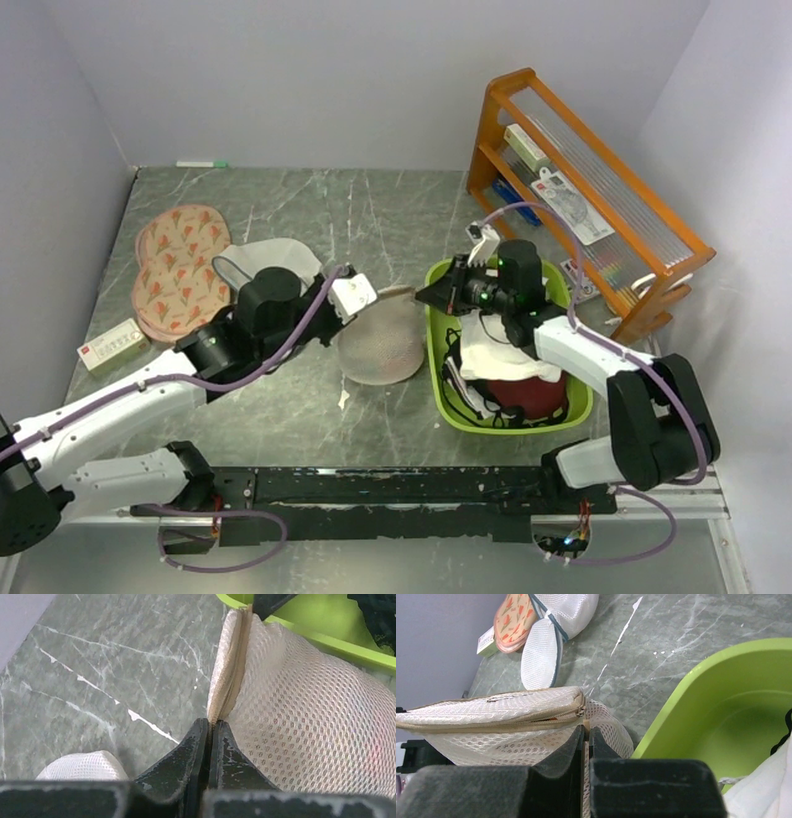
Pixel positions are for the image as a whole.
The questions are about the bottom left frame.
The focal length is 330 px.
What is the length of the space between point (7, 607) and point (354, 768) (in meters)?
0.571

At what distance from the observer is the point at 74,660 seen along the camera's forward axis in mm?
519

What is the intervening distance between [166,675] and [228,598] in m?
0.144

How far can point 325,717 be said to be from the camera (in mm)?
185

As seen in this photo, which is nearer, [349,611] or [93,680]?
[349,611]

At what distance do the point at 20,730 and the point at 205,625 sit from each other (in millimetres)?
322

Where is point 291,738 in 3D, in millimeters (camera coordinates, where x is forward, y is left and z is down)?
(175, -51, 17)

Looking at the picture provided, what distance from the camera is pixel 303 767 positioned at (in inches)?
6.88

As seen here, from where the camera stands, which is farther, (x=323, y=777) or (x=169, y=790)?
(x=323, y=777)

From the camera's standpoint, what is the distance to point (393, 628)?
27.7 centimetres

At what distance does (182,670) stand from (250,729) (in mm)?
275

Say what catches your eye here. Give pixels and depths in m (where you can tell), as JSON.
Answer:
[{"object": "faint red glow", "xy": [375, 746], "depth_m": 0.191}, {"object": "mesh dome", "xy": [321, 721]}]

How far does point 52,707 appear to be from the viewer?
0.507m

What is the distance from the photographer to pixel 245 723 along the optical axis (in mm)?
167

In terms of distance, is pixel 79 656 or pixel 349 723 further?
pixel 79 656

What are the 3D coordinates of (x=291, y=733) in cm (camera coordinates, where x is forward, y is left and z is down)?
(17.5, -5.1, 1.5)

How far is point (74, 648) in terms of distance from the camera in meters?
0.526

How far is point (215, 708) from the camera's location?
14.8 cm
